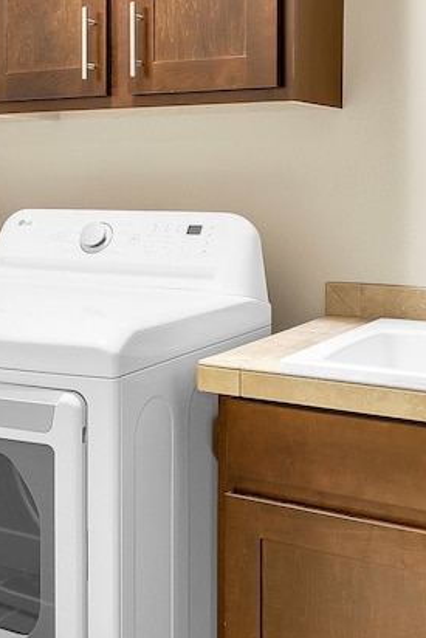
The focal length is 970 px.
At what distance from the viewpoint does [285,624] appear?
1716 mm

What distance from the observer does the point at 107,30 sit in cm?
209

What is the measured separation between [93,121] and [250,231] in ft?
2.18

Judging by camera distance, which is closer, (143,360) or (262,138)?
(143,360)

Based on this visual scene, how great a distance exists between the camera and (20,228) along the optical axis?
2.35 m

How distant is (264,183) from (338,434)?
2.95 ft

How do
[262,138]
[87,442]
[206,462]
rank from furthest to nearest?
[262,138]
[206,462]
[87,442]

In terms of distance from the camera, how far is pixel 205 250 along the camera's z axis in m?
2.12

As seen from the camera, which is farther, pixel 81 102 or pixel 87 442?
pixel 81 102

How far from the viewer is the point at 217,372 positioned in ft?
5.52

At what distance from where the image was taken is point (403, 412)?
1.53 m

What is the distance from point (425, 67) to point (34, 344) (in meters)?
1.11

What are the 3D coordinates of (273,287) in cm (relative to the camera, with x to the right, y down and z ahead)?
(14, -8, 237)

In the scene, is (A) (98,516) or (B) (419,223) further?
(B) (419,223)

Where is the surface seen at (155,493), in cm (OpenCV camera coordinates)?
(-10, 30, 171)

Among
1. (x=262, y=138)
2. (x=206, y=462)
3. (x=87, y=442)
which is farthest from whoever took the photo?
(x=262, y=138)

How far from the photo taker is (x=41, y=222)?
233 centimetres

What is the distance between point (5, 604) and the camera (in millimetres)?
1717

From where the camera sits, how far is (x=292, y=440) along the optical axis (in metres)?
1.66

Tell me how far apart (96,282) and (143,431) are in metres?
0.61

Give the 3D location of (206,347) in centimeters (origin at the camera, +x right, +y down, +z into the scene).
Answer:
(-1, 5, 187)

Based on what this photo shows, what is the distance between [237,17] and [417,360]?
0.79 m

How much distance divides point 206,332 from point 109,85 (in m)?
0.64
